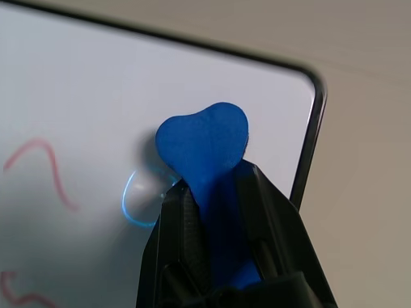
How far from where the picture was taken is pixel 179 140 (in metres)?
0.13

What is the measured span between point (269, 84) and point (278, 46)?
2.1 centimetres

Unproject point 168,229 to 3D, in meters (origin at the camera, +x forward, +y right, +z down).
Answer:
(0.100, -0.012, 0.024)

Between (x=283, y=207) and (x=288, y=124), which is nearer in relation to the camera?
(x=283, y=207)

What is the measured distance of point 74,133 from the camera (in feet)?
0.54

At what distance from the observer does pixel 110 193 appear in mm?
164

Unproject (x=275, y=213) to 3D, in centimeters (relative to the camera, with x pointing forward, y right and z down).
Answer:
(9.7, 2.1, 1.8)

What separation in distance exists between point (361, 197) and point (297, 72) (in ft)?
0.24

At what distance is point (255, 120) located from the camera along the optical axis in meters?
0.16

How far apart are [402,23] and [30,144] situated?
20.6 centimetres

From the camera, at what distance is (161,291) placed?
83 millimetres

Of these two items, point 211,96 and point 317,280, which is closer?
point 317,280

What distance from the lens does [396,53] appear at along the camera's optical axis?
0.17 meters

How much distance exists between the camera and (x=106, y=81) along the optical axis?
0.17m

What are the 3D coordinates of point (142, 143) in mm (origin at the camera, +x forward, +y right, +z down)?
(164, -33, -5)

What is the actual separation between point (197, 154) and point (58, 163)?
81 millimetres

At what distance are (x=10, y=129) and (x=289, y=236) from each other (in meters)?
0.15

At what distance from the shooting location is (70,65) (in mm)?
165

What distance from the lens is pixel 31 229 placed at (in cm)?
16.3

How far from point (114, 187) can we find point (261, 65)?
0.325 ft
